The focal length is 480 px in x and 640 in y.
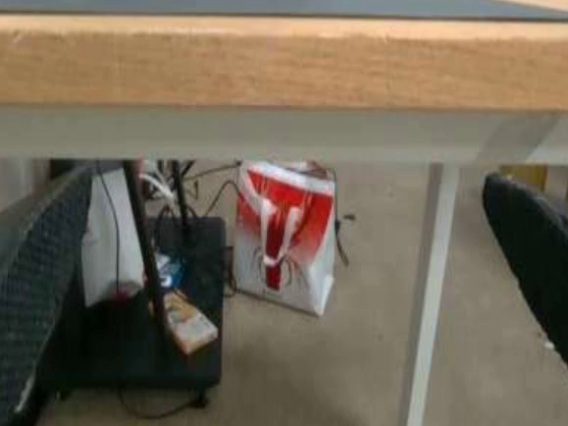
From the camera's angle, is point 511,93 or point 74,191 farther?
point 511,93

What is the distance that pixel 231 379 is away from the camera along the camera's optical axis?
3.933 feet

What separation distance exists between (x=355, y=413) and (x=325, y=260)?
38.5 cm

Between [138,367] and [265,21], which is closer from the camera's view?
[265,21]

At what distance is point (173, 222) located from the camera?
162.5 centimetres

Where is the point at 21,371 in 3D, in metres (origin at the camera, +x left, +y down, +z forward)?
(0.044, 0.020, 0.079)

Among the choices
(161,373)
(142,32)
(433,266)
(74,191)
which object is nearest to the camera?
(74,191)

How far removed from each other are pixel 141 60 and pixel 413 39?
9.2 cm

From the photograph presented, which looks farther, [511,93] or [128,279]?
[128,279]

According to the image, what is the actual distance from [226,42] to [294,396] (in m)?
1.08

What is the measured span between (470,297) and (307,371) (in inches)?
23.74

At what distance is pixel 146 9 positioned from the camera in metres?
0.18

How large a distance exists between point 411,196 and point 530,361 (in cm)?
91.6

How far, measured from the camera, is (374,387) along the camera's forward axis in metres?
1.22

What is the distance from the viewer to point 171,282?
4.360 ft

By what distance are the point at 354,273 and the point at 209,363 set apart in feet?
2.18

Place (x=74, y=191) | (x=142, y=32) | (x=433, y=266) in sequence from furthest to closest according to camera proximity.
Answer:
1. (x=433, y=266)
2. (x=142, y=32)
3. (x=74, y=191)

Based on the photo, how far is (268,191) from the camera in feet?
4.50

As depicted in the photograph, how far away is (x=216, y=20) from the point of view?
0.544 feet

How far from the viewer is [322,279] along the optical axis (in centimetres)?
145.3

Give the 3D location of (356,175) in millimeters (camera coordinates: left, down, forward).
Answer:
(-345, -138, 2330)

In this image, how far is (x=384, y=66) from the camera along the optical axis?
6.42 inches

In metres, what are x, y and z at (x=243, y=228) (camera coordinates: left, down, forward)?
(0.121, 0.033, 1.418)
